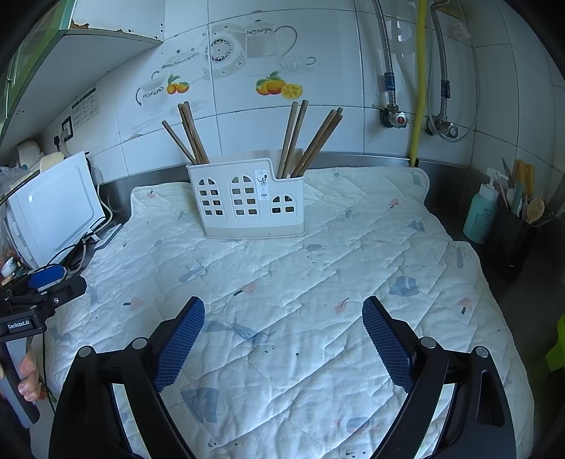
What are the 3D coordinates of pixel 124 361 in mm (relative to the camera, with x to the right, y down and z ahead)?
(-59, 45, 56)

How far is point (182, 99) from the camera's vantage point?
39.9 cm

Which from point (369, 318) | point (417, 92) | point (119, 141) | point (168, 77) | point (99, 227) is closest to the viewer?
point (369, 318)

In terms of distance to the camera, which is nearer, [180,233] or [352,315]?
[352,315]

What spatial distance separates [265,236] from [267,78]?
1.110 ft

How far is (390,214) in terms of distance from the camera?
0.420 meters

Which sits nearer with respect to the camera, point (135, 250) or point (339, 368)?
point (339, 368)

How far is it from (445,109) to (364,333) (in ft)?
1.574

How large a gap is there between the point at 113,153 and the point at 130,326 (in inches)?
21.92

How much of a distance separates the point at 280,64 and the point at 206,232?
1.265ft

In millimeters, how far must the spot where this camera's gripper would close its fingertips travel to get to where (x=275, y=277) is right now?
170

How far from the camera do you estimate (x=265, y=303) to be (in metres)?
0.262

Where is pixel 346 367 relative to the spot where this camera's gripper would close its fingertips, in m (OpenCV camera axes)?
(0.063, 0.088, 0.051)

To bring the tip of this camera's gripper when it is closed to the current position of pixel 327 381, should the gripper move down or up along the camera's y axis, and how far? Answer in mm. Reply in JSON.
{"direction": "down", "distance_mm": 96}

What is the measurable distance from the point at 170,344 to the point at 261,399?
0.139 metres

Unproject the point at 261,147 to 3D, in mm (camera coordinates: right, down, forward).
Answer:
(-46, -212, 462)

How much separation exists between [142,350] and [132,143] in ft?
2.067

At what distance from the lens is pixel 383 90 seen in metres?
0.350

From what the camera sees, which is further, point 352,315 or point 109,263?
point 109,263

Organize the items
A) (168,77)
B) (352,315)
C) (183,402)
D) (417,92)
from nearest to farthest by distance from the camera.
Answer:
(183,402) < (352,315) < (417,92) < (168,77)

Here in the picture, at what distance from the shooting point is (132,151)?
0.480 m

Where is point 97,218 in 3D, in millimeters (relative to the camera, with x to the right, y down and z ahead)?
(-567, -69, 491)

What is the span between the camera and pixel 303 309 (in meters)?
0.249

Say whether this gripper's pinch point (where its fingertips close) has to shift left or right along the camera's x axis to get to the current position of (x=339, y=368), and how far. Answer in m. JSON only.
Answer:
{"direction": "right", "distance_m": 0.056}

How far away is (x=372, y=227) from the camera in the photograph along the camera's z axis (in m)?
0.385

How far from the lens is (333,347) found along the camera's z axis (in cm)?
20.2

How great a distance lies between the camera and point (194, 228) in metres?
0.431
